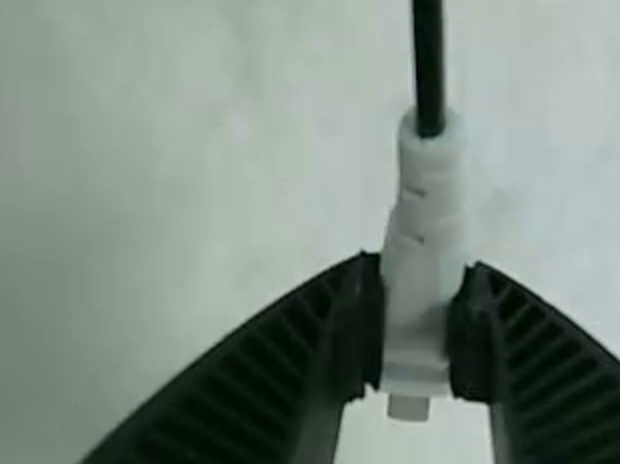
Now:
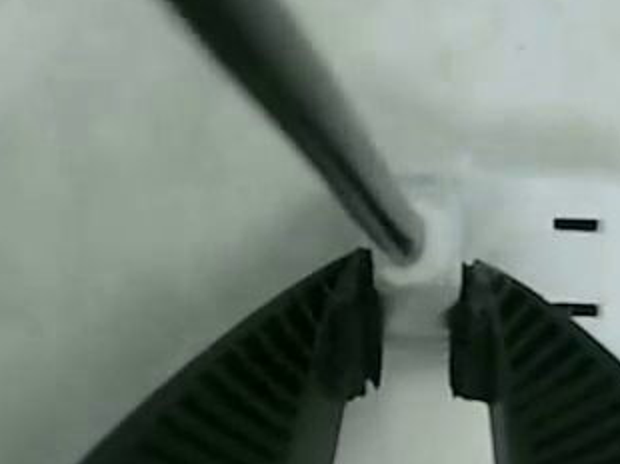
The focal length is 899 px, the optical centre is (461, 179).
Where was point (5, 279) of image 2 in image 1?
out of view
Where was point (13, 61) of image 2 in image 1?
out of view
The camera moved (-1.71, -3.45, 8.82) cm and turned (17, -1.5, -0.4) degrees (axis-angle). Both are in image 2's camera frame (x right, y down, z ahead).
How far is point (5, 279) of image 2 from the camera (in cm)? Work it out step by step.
Match in image 1: out of view, so can't triangulate
Depth ≈ 13.4 cm
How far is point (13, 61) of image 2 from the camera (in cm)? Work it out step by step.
Match in image 1: out of view, so can't triangulate
Depth ≈ 13.7 cm
